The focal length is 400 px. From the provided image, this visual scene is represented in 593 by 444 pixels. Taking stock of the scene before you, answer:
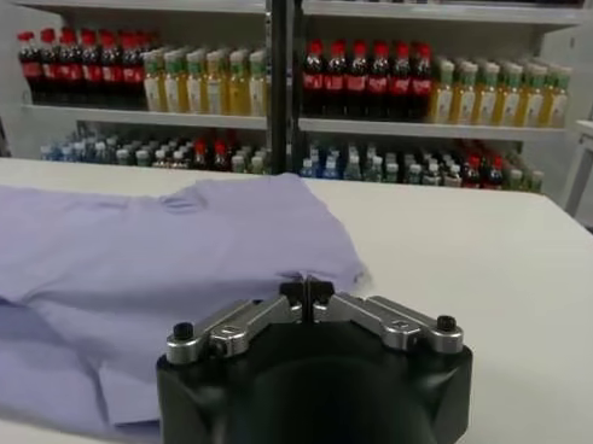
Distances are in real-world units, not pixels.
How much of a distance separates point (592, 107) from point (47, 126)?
189.4 cm

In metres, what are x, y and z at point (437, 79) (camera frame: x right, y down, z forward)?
(0.460, -0.464, 1.280)

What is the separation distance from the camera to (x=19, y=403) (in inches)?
9.62

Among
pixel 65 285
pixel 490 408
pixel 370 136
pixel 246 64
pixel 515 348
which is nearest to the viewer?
pixel 490 408

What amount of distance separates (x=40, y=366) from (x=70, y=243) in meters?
0.177

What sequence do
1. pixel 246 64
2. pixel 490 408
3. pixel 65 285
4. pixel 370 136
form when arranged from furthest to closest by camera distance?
pixel 370 136 → pixel 246 64 → pixel 65 285 → pixel 490 408

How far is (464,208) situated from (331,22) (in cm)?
122.5

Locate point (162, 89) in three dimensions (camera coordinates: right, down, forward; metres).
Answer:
(-0.453, -0.447, 1.381)

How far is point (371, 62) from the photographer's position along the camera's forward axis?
129.8 cm

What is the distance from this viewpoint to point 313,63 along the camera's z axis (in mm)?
1294

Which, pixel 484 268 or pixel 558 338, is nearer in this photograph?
pixel 558 338

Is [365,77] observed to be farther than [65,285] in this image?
Yes

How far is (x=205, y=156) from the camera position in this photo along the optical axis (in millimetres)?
1456

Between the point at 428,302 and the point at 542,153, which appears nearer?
the point at 428,302

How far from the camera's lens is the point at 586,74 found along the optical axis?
1.174m

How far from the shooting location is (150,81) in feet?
4.489

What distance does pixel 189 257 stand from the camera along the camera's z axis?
38.4cm

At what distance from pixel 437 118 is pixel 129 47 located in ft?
3.447

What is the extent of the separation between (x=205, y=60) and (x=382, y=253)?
1.194 metres

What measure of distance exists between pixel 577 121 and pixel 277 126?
889 millimetres

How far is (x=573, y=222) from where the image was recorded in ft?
1.569

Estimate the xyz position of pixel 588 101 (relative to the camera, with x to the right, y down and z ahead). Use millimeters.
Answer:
(882, -362, 1159)

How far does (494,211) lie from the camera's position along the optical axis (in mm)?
509
